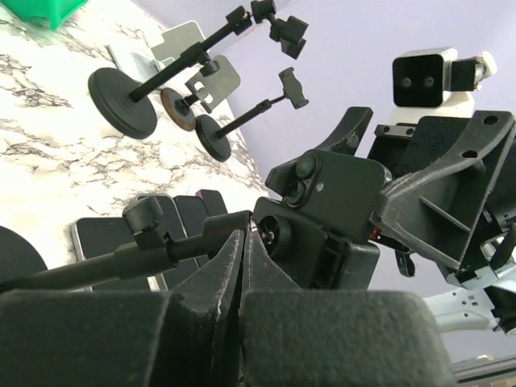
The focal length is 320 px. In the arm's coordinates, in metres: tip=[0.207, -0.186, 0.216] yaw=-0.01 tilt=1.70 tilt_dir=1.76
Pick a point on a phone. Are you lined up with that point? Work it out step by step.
Phone: at (97, 237)
Going straight down, the gripper lands at: (1, 359)
Gap right in the picture ≈ 0.010 m
Gap up in the picture ≈ 0.123 m
Picture right, in the arm's axes = (cos(yaw), sin(yaw)) = (cos(-0.01), sin(-0.01)) = (1.000, -0.010)
Picture up, in the arm's axes = (-sin(yaw), cos(yaw)) = (0.010, 1.000)
Move = gap right × picture right + gap up × picture up = 0.010 × (1.000, -0.010) + 0.123 × (0.010, 1.000) = (0.011, 0.123) m
Goal = tip + move = (0.207, -0.186) + (0.011, 0.123) = (0.218, -0.063) m
Length of the move = √(0.011² + 0.123²) = 0.123 m
Lined up (within 0.02 m)? 0.123 ≥ 0.02, so no
